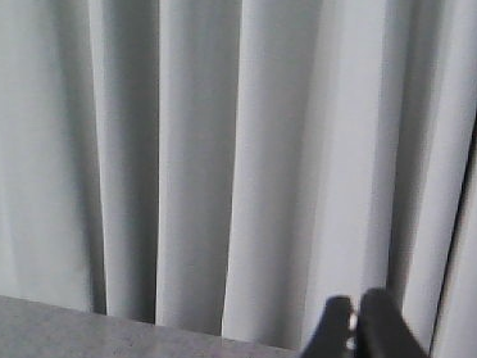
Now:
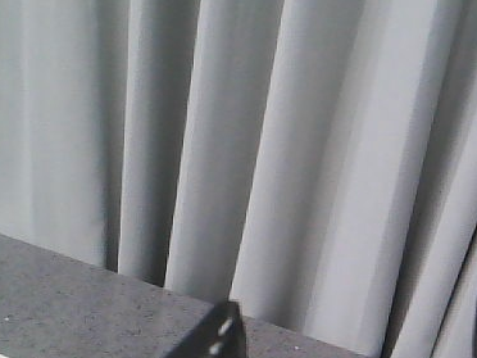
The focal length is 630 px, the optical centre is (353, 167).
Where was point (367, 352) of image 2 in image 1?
out of view
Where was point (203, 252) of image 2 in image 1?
[191, 282]
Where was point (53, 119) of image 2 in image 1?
[27, 168]
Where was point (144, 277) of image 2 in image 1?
[134, 315]
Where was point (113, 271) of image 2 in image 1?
[102, 314]
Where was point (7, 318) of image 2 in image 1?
out of view
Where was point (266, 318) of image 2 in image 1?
[260, 340]
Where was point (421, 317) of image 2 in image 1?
[414, 316]
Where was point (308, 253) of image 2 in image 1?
[295, 268]
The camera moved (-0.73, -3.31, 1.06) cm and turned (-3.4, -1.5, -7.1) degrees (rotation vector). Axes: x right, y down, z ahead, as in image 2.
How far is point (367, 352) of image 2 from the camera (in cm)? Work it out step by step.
Match in image 1: out of view, so can't triangulate
Estimated depth ≈ 70.4 cm
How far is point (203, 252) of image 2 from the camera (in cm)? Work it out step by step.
Match in image 1: (191, 282)
Lens distortion: small
Corrected for the turn = (191, 282) rotated by (3.4, 1.5, 7.1) degrees = (199, 224)
Disparity in y = 224 - 252 = -28 px
Pixels from centre = 224 - 167 = 57 px
Depth = (focal length · move down - pixels from centre · move ahead) / disparity = (630 · (-3.31) - 57 · 1.06) / (-28) = (-2085.3 - 60.42) / (-28) = -2145.72 / (-28) = 76.6 cm
